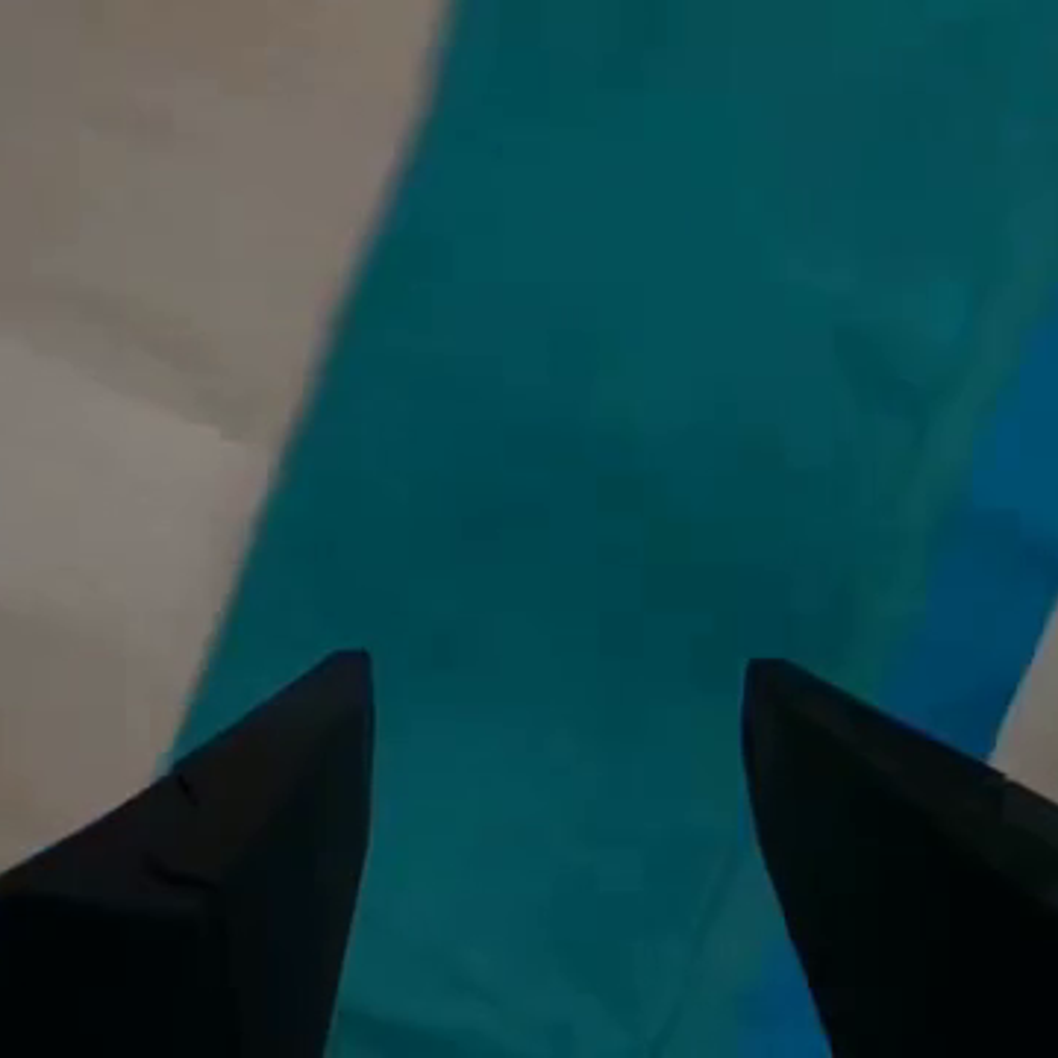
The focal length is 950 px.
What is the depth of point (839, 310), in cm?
18.5
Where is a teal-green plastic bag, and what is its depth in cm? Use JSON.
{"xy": [739, 218], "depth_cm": 18.5}
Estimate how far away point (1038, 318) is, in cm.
18.2
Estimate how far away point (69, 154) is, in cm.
19.4
